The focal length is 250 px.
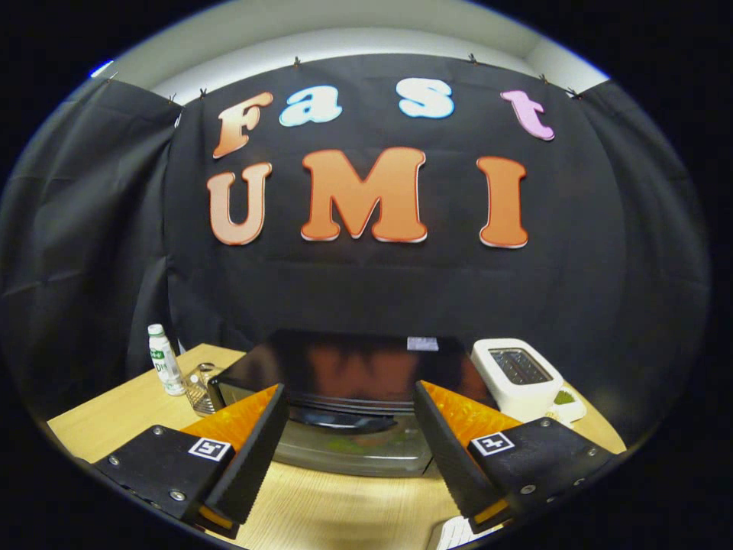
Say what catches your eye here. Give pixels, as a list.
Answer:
- light wooden bench (339,512)

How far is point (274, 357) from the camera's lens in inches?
11.09

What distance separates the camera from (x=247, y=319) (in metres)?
0.70

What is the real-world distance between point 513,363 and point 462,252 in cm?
35.9

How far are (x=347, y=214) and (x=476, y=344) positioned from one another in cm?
46.0

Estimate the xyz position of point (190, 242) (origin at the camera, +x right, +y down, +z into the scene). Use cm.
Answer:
(-61.3, -13.9, 71.6)

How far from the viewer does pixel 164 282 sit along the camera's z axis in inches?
28.68

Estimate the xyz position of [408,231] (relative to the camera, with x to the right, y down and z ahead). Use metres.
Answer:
(0.104, -0.125, 0.606)

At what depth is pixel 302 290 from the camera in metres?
0.66

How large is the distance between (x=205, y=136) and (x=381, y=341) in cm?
104.8

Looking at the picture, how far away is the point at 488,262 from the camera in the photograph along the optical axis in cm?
58.6

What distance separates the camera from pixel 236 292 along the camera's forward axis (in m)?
0.70

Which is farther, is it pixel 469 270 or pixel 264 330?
pixel 264 330

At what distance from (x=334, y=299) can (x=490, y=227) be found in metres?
0.46

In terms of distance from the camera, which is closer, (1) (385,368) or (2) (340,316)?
(1) (385,368)

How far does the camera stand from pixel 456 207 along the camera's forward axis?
22.93 inches

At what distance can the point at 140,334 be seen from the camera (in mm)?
629

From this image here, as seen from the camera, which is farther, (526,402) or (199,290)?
(199,290)
